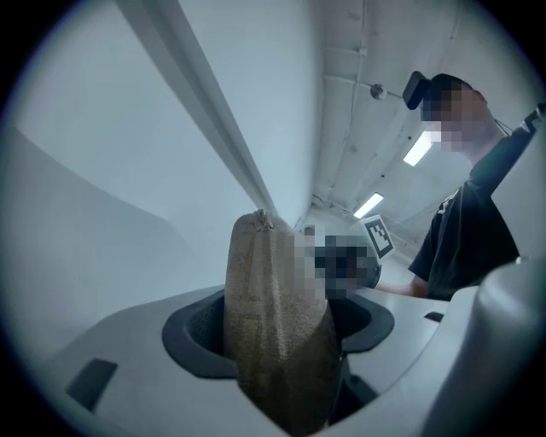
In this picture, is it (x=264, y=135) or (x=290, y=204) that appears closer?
(x=264, y=135)

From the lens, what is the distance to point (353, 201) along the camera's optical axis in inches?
144.41

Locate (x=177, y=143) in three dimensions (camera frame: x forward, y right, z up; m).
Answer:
(0.566, -0.572, 0.428)

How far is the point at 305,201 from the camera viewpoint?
12.288 feet

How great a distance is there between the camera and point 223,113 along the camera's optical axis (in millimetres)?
634

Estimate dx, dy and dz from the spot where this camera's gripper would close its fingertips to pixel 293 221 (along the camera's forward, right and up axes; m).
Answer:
(3.362, 0.414, -0.022)

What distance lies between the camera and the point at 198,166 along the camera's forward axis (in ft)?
2.511

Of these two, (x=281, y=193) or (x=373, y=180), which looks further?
(x=373, y=180)

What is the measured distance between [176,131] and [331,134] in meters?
2.452

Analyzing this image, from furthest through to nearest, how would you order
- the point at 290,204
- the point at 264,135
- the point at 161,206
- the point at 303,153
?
the point at 290,204, the point at 303,153, the point at 264,135, the point at 161,206

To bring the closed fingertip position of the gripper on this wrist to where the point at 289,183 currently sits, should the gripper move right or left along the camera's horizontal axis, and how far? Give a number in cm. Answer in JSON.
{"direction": "right", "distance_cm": 18.3}

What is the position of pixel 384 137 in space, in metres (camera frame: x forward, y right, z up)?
(1.656, 1.871, 1.420)

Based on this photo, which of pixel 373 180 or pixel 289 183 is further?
pixel 373 180

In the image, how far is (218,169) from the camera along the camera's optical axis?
927 millimetres

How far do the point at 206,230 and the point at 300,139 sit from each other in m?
1.586

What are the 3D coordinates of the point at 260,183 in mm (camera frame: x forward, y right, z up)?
(1420, -189, 392)

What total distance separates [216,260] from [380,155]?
132.00 inches

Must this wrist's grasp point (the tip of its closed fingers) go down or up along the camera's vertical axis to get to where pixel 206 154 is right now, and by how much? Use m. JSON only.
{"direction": "up", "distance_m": 0.492}

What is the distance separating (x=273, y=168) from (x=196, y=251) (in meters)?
1.156

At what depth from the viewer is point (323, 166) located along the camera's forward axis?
117.06 inches

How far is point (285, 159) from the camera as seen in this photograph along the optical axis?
1475 mm

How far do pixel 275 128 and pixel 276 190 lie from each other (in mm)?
793

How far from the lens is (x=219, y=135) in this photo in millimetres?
776

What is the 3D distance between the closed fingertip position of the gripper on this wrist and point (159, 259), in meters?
0.802

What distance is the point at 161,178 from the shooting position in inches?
23.06

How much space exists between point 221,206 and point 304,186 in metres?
2.090

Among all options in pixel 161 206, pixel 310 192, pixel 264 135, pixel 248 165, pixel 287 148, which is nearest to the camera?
pixel 161 206
